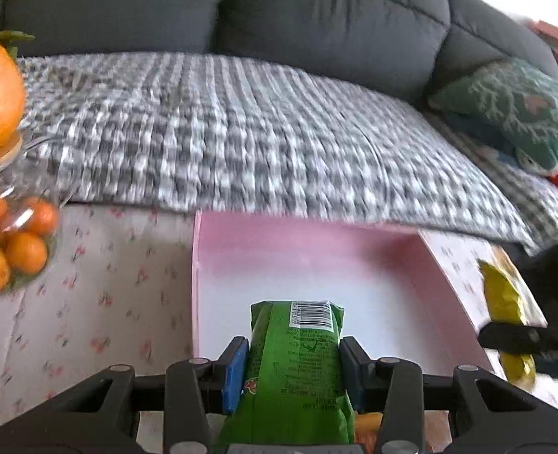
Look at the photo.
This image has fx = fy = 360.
> hey which is further back, the spot at pixel 282,417 or the spot at pixel 545,214
The spot at pixel 545,214
> How far back from the lens is the spot at pixel 400,174?
47.4 centimetres
> Which lies at a shorter distance from the camera: the spot at pixel 278,287 or the spot at pixel 557,66?
The spot at pixel 278,287
